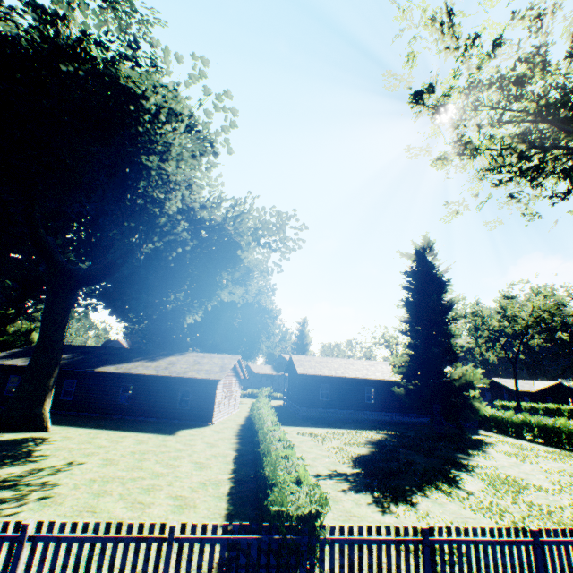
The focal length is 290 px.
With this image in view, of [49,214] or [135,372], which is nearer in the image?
[49,214]

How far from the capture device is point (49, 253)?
1727 cm

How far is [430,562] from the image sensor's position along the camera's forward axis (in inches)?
225

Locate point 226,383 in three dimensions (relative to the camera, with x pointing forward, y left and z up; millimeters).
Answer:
(26328, 5554, -8927)

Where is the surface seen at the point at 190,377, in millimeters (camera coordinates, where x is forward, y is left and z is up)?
(22750, 7643, -7216)

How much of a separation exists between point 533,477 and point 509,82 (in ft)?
61.8

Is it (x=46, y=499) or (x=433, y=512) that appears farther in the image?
(x=433, y=512)

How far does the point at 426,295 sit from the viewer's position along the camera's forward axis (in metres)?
30.0

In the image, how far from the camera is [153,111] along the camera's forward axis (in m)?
14.0

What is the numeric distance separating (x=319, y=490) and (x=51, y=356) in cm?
2068

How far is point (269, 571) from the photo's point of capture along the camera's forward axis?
5.40 m

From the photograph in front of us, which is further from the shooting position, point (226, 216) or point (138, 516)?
point (226, 216)

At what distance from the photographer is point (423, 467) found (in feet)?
49.8

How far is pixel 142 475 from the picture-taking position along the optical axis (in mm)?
11422

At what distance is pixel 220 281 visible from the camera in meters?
22.9

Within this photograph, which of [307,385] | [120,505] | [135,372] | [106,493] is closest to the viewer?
[120,505]

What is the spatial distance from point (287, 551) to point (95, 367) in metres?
24.3

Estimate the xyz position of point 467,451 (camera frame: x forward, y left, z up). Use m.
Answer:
(19.50, -12.34, -11.24)

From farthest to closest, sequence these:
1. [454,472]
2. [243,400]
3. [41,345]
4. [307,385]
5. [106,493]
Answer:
1. [243,400]
2. [307,385]
3. [41,345]
4. [454,472]
5. [106,493]

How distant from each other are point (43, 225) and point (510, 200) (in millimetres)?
28641

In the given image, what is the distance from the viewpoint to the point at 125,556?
5.19 m

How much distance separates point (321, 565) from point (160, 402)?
2143cm

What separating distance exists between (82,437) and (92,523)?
11.2 meters
